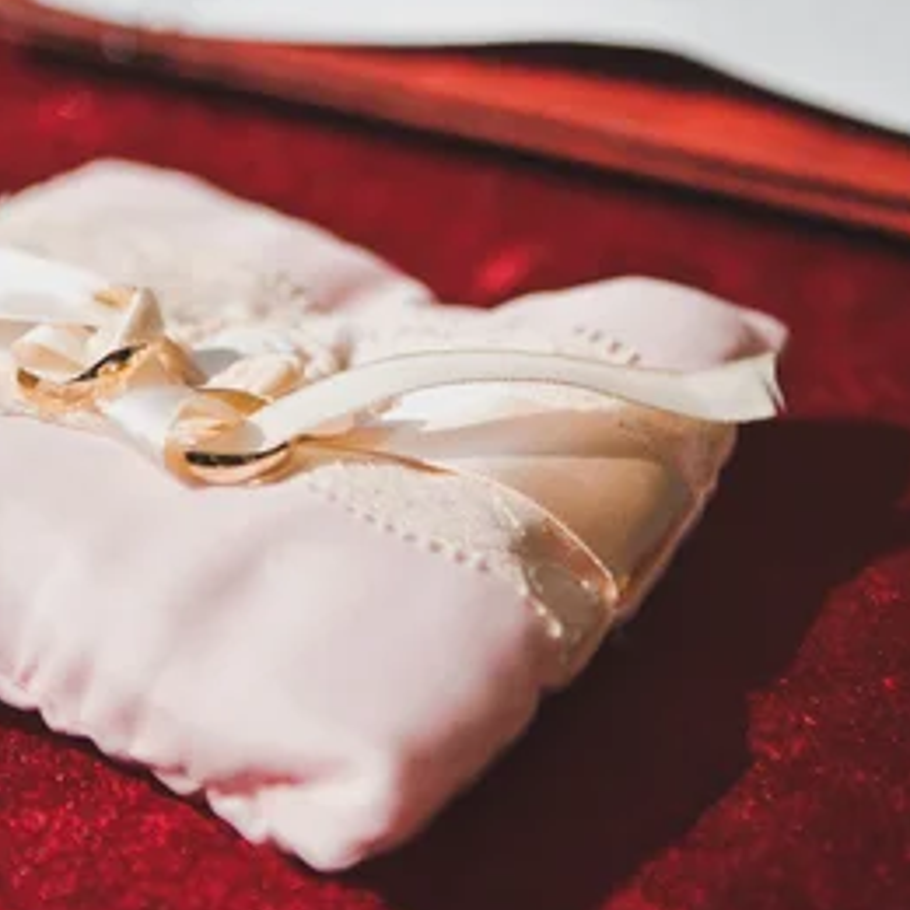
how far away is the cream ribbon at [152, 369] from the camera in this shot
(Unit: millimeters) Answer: ~476 millimeters.
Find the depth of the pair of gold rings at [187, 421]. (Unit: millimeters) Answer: ~464 millimeters.
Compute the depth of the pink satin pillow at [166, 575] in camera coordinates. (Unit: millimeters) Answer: ~448 millimeters.
